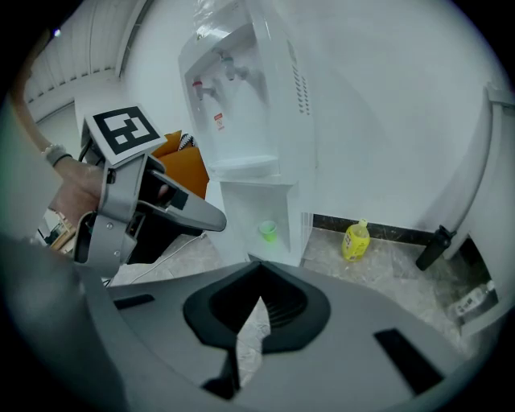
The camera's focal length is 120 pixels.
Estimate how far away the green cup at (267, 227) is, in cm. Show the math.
Actual size ≈ 8.8 cm
Edges: (267, 220), (267, 241)
Size in the image = 241 − 220 = 21 px
Depth = focal length × actual size ÷ size in the image = 120 × 8.8 ÷ 21 = 50.3 cm
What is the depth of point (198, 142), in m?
0.333
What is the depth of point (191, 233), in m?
0.136
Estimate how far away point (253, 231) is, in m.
0.576
